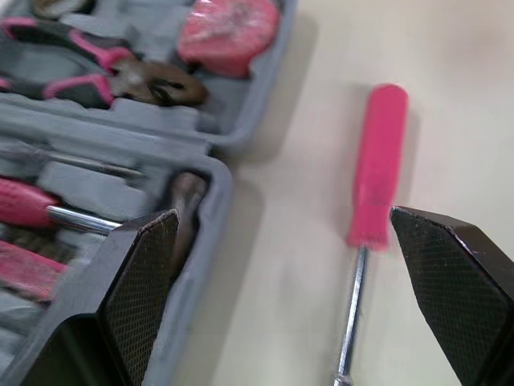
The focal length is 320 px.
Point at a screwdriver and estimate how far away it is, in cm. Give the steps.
Pixel: (377, 173)
Opposite edges: (349, 232), (388, 239)
Size in pixels = √((388 − 349)² + (239 − 232)²) = 40 px
Physical size ≈ 1.7 cm
Depth = focal length × physical size ÷ size in pixels = 320 × 1.7 ÷ 40 = 13.6 cm
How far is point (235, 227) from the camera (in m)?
0.152
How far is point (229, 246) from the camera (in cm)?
14.9
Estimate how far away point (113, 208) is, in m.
0.153
